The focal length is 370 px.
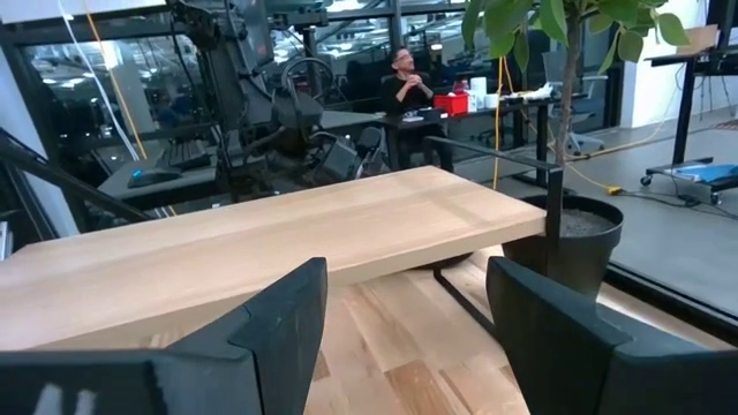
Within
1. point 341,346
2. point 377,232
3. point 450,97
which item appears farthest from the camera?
point 450,97

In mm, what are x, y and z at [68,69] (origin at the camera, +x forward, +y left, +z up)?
(3101, 2589, 1164)

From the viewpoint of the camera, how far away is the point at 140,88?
3276 mm

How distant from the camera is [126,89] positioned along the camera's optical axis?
3248mm

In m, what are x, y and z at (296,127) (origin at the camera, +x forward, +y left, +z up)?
(0.509, 0.109, 0.110)

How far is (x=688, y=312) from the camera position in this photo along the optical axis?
1.187 feet

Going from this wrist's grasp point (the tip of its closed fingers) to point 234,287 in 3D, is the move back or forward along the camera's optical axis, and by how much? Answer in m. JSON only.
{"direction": "forward", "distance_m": 0.103}

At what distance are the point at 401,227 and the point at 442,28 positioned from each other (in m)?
4.193

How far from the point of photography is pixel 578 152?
4122mm

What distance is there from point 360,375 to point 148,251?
209 millimetres

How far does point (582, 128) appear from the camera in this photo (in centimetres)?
470.9

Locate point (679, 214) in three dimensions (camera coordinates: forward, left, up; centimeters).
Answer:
(248.3, -203.3, -4.5)

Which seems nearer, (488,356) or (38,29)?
(488,356)

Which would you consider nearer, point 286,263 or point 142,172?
point 286,263

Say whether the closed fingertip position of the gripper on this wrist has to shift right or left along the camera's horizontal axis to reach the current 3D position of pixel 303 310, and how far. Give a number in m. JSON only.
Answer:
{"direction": "left", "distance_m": 0.027}

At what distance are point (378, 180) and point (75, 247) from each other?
0.931ft

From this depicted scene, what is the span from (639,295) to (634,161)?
401.3 centimetres

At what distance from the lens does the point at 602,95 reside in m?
4.673

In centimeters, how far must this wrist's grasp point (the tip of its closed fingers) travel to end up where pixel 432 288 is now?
37.3

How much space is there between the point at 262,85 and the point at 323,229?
0.396 m

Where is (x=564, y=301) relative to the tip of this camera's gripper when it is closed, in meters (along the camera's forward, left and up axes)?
(-0.034, -0.027, 0.000)

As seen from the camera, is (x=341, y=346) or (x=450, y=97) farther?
(x=450, y=97)

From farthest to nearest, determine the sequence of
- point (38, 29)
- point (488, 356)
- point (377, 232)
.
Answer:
point (38, 29), point (488, 356), point (377, 232)

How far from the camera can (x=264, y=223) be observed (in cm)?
31.5

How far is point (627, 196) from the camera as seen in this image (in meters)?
2.920

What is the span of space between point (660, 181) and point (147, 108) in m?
4.542

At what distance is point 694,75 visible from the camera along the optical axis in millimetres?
2738
